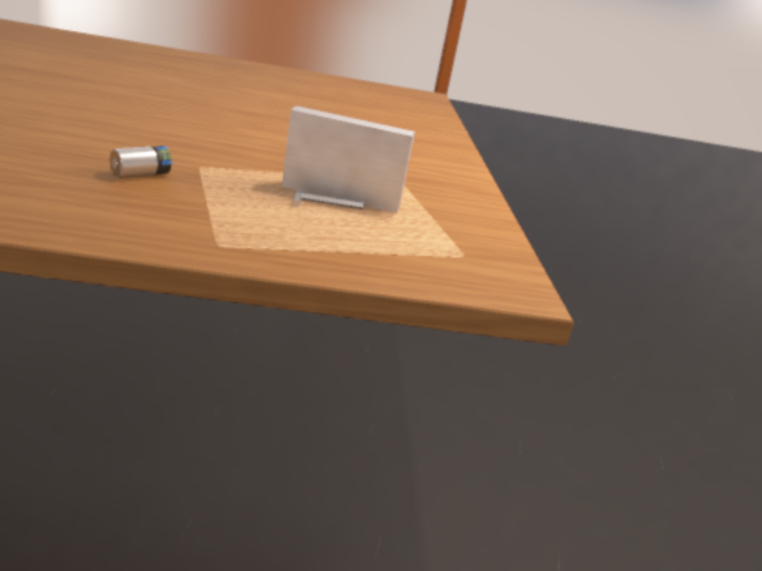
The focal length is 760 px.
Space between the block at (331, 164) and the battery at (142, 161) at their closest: 13.1 cm
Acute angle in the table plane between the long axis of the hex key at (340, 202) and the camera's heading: 84°
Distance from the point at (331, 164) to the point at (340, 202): 4.9 cm
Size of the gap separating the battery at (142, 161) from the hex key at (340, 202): 14.6 cm
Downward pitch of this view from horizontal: 26°
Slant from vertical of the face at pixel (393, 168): 0°
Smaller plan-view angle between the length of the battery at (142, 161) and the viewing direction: 43°
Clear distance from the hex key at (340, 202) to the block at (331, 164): 0.8 cm
